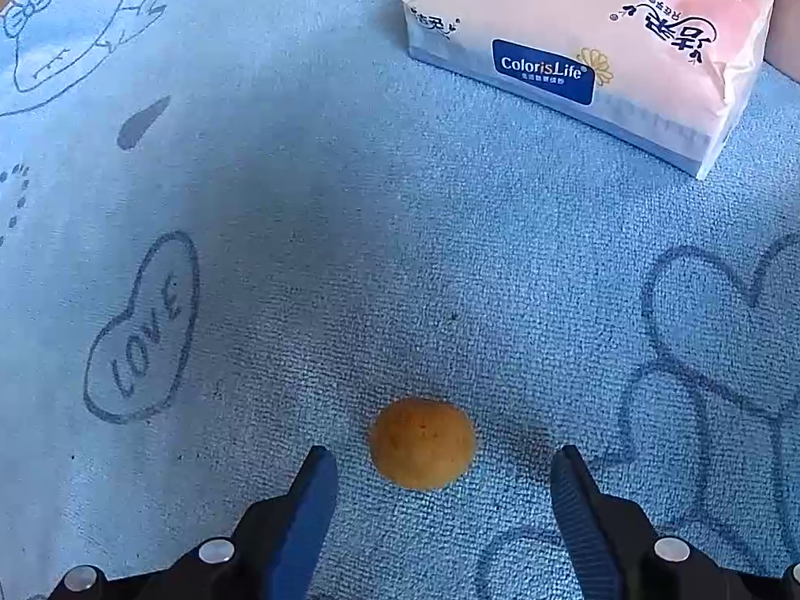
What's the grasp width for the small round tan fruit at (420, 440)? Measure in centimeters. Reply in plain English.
Somewhere near 2.7 centimetres.
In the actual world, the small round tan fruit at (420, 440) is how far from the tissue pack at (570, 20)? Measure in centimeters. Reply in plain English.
That's roughly 13.1 centimetres.
